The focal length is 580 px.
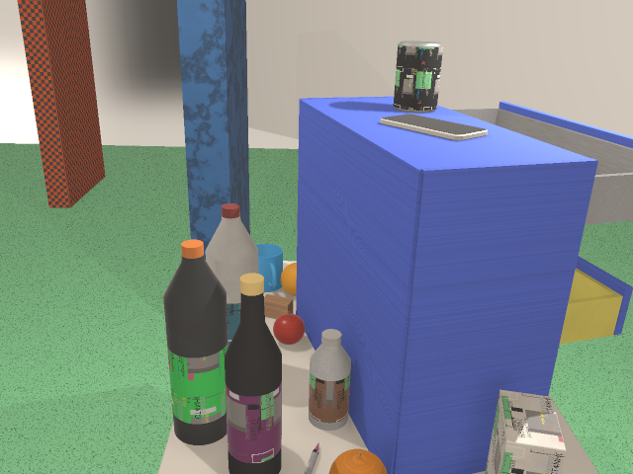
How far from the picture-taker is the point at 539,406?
0.732 metres

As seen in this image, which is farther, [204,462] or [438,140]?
[204,462]

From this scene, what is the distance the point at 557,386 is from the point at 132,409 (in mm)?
1522

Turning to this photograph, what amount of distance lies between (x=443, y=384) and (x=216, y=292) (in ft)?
1.081

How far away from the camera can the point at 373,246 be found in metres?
0.787

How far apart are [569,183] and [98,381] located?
1876 millimetres

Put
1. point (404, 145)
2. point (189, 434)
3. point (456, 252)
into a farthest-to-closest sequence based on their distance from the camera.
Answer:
point (189, 434), point (404, 145), point (456, 252)

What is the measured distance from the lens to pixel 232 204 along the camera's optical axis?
957mm

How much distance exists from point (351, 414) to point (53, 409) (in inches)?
55.80

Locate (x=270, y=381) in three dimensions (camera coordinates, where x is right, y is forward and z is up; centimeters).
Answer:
(-5.9, 75.3, -18.7)

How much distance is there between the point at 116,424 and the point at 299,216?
1168mm

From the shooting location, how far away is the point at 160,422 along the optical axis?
1.915 meters

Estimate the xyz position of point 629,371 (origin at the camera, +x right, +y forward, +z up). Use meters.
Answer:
(1.208, 2.253, -0.521)

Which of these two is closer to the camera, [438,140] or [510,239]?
[510,239]

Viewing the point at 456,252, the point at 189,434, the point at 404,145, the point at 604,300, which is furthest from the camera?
the point at 189,434

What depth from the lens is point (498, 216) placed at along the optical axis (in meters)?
0.685

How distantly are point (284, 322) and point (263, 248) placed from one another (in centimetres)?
30.9

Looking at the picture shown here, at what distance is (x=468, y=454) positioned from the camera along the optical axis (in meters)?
0.822

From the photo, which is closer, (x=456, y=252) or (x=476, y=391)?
(x=456, y=252)

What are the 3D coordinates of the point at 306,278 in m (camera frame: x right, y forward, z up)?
(-0.020, 1.143, -0.082)

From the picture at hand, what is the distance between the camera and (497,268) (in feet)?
2.338

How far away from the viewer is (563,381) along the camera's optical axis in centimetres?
218.2

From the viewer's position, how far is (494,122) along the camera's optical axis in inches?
47.08
